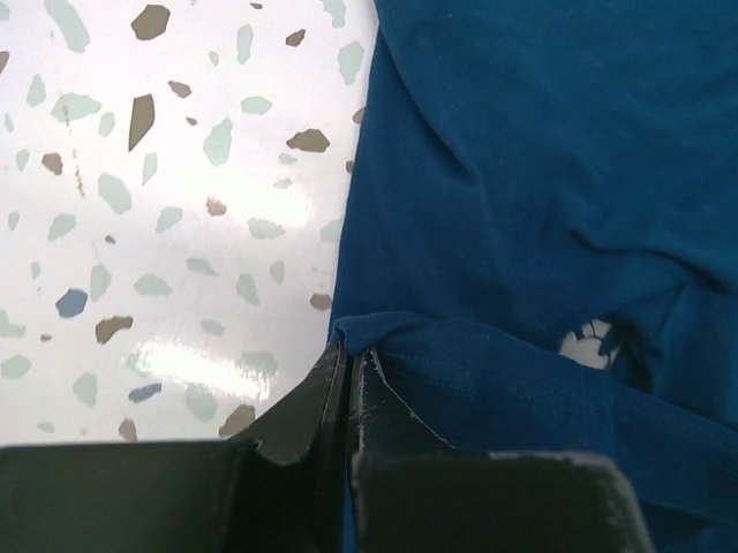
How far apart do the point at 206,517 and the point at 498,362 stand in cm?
13.4

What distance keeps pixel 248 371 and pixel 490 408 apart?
114mm

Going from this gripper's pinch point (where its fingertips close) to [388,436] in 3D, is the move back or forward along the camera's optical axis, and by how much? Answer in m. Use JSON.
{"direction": "back", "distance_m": 0.071}

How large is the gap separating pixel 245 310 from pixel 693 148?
21.3 cm

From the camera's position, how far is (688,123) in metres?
0.20

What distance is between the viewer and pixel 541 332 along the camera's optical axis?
18.9 cm

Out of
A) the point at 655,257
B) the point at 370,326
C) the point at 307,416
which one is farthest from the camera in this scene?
the point at 655,257

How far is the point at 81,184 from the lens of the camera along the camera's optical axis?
20.7cm

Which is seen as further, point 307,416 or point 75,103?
point 75,103

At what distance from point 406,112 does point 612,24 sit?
0.327 ft

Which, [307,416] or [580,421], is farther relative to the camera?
[580,421]

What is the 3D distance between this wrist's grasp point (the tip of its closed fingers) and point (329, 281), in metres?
0.07

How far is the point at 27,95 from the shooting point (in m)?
0.21

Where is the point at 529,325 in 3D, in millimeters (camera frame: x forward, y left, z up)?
(188, -64, -19)

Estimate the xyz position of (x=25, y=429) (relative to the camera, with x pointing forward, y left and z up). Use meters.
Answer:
(0.210, 0.165, -0.070)

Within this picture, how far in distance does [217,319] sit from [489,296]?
0.12 meters

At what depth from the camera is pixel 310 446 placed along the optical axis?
0.07 metres

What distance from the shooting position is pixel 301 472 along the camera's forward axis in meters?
0.05

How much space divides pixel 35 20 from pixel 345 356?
219 mm

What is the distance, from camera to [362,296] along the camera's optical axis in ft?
0.65

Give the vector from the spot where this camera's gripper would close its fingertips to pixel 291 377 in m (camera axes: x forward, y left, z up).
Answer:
(0.060, 0.031, -0.021)

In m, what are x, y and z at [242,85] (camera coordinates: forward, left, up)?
(0.205, 0.061, 0.089)

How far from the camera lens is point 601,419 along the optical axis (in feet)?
0.50

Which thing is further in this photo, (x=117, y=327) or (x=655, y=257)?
(x=117, y=327)

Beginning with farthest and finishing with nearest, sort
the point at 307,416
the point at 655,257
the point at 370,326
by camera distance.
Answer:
1. the point at 655,257
2. the point at 370,326
3. the point at 307,416

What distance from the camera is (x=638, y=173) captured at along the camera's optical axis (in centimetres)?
19.6

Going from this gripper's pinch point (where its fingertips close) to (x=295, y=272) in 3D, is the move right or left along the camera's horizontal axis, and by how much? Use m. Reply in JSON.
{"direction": "left", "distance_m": 0.029}
